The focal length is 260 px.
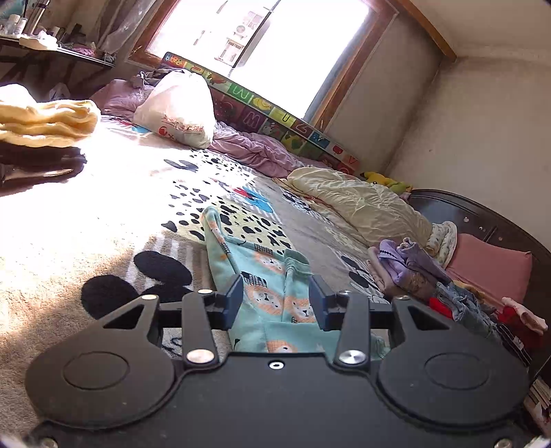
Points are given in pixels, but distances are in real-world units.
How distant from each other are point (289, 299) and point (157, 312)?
11.38 inches

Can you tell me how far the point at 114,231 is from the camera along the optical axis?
29.3 cm

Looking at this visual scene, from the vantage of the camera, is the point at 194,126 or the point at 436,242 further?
the point at 436,242

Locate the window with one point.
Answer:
[276, 45]

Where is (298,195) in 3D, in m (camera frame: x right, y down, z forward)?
(0.114, -0.139, 1.330)

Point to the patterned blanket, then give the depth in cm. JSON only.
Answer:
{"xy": [103, 214], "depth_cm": 30.9}

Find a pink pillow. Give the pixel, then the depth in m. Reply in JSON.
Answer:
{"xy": [489, 269], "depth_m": 0.920}

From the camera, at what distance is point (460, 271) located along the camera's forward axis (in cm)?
104.6

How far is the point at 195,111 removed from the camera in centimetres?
101.6

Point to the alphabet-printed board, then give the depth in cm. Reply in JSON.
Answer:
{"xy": [276, 114], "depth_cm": 169.1}

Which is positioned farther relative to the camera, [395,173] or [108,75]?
[395,173]

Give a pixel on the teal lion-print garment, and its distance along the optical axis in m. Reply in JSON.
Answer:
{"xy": [265, 296], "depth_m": 0.347}

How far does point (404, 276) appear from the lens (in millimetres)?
622

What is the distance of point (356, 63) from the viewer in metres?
1.680

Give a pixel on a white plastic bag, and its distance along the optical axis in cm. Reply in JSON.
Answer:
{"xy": [179, 110], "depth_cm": 99.0}

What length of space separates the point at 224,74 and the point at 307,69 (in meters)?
0.648

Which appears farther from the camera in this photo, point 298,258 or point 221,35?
point 221,35

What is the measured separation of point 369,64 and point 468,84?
90.7 centimetres

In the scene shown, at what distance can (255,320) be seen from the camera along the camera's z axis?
0.274 meters

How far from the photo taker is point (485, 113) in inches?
51.35

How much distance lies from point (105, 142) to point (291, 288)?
1.983ft

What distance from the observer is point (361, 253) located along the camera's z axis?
92.2 centimetres

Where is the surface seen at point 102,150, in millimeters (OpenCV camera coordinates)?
(-421, -172, 498)
